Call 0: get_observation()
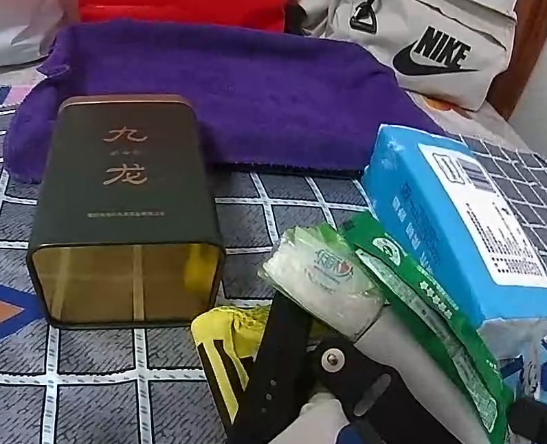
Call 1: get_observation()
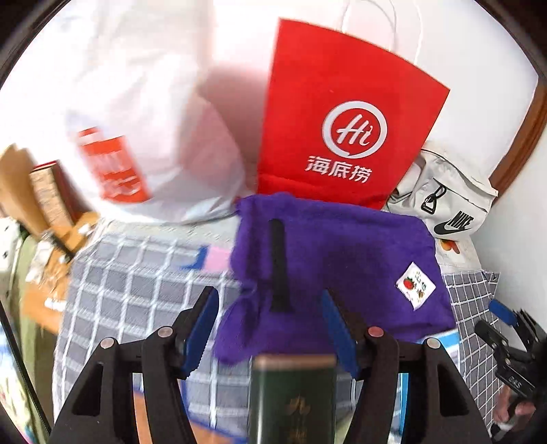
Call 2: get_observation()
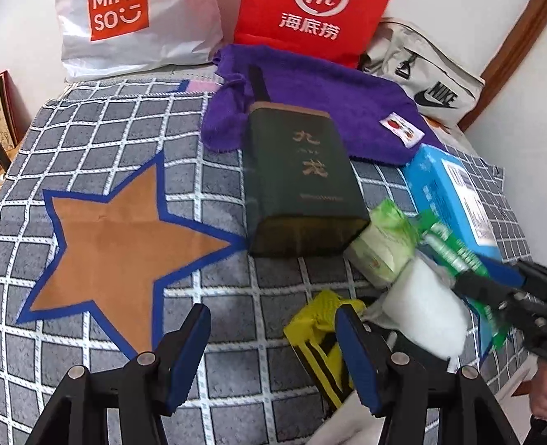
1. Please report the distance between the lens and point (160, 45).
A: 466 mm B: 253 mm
B
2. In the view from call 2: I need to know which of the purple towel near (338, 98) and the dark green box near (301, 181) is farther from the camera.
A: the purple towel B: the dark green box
A
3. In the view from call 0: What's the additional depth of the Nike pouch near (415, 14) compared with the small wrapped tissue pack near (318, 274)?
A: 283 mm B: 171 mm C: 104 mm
A
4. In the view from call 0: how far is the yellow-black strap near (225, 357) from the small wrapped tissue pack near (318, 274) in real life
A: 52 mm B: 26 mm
A
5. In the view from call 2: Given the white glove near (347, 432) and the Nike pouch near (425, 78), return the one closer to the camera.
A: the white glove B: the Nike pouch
A
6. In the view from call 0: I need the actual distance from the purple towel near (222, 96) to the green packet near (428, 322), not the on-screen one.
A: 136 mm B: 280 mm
B
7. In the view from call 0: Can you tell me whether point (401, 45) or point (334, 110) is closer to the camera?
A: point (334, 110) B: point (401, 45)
A
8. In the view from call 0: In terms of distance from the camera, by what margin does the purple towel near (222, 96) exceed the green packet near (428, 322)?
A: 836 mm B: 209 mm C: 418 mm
B
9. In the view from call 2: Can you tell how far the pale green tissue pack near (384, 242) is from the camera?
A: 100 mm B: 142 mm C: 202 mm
C
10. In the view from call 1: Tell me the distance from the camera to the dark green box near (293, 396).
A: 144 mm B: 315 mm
A
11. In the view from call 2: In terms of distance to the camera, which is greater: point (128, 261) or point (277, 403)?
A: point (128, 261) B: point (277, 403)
A
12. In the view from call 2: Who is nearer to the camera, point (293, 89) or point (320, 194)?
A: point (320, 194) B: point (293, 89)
A
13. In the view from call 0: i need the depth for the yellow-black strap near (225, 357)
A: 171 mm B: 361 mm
A
